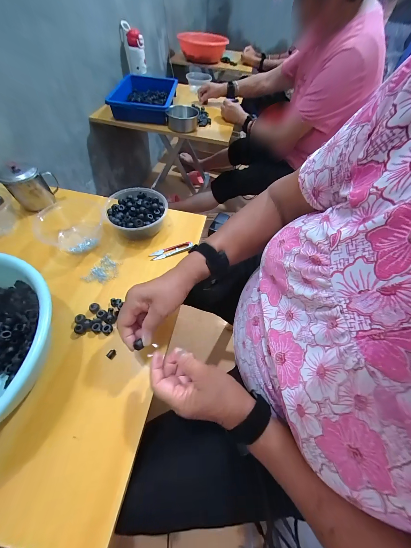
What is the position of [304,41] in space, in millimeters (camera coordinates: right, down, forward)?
(358, -842, 726)

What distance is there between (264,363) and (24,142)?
0.876m

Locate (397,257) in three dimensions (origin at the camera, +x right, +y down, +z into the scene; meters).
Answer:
(0.138, -0.012, 0.144)

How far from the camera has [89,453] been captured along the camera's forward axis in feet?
0.895

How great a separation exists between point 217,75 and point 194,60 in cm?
27.6

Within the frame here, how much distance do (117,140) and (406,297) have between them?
1.510 metres

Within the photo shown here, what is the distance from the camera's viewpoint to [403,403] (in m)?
0.136

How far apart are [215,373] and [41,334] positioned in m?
0.249

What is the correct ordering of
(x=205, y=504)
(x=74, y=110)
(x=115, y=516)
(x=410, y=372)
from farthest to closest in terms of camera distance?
(x=74, y=110), (x=205, y=504), (x=115, y=516), (x=410, y=372)

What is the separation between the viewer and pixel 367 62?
0.608 m

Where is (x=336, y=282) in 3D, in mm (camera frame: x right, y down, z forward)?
(118, 8, 180)

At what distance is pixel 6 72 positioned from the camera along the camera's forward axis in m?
0.513

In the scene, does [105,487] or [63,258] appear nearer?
[105,487]

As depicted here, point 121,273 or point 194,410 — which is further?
point 121,273

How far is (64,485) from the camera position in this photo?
0.831ft

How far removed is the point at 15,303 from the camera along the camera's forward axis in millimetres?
341

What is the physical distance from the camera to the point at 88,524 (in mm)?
236

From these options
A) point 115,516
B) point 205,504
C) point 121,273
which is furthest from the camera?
point 121,273

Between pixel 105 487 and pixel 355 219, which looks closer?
pixel 355 219

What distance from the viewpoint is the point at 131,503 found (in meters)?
0.283

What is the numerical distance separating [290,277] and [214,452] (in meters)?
0.312

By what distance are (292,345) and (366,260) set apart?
0.370 feet

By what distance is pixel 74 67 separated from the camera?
915mm
